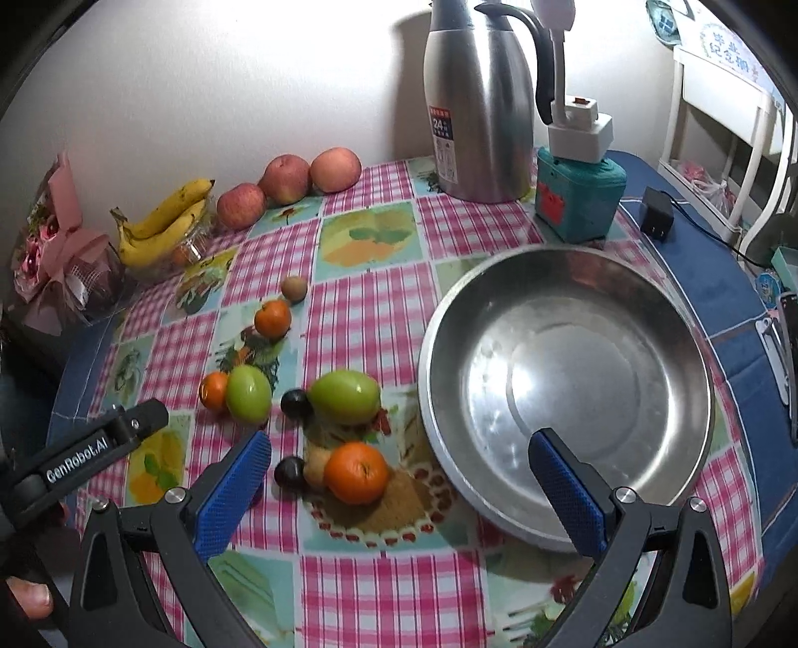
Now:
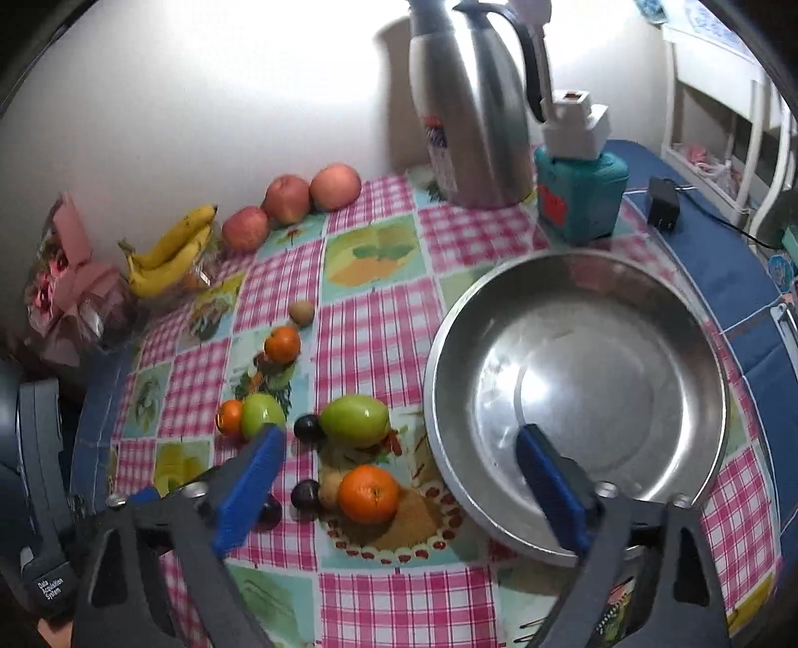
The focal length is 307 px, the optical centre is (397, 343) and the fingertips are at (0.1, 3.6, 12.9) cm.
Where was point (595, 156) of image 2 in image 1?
[597, 160]
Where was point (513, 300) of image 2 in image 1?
[508, 290]
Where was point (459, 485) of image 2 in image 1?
[455, 468]
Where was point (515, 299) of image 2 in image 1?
[510, 288]
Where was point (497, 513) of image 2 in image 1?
[491, 498]
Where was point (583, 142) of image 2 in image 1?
[587, 146]
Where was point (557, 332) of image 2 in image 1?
[549, 323]
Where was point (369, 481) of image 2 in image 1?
[358, 460]
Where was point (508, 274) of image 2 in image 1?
[504, 264]
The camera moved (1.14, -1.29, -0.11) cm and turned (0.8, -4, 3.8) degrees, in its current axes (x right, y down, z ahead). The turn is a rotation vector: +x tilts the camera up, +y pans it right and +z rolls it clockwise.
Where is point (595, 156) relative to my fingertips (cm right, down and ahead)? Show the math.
Match in image 1: (597, 160)
Lens distortion: too large to triangulate
Depth by eye ≈ 17.9 cm
Right of the camera ≈ 16.4 cm
Down from the camera ≈ -15.5 cm
From the fingertips = (right, down, depth) - fingertips = (16.4, -15.5, 17.9) - (0.1, 3.6, 12.9) = (16.3, -19.1, 5.0) cm
Would the fingertips close on that exact spot? no
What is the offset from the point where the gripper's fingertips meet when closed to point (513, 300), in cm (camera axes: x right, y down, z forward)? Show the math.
Match in image 1: (508, 290)
Lens distortion: small
Corrected for the turn = (508, 290) rotated by (-0.8, 4, -3.8) degrees = (529, 285)
Disparity in x = 529 - 513 = 16 px
Pixels from centre = 529 - 397 = 132 px
Depth = (focal length * move right - pixels from centre * move ahead) / disparity = (307 * 1.14 - 132 * (-0.11)) / 16 = (349.98 - (-14.52)) / 16 = 364.5 / 16 = 22.8 cm
Right of the camera ≈ 9.1 cm
Down from the camera ≈ -3.3 cm
From the fingertips = (right, down, depth) - fingertips = (9.1, -3.3, 22.8) - (0.1, 3.6, 12.9) = (9.0, -6.9, 9.9) cm
Would the fingertips close on that exact spot? no
